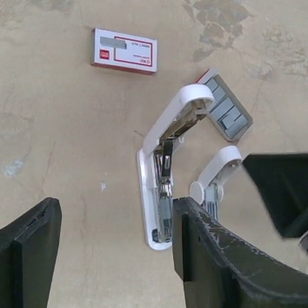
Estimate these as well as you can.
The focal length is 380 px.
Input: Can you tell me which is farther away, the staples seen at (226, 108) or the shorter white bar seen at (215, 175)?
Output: The staples, by depth.
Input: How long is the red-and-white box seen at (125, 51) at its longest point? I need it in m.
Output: Approximately 0.068 metres.
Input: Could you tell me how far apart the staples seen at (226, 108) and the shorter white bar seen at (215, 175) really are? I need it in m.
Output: The distance is about 0.101 metres.
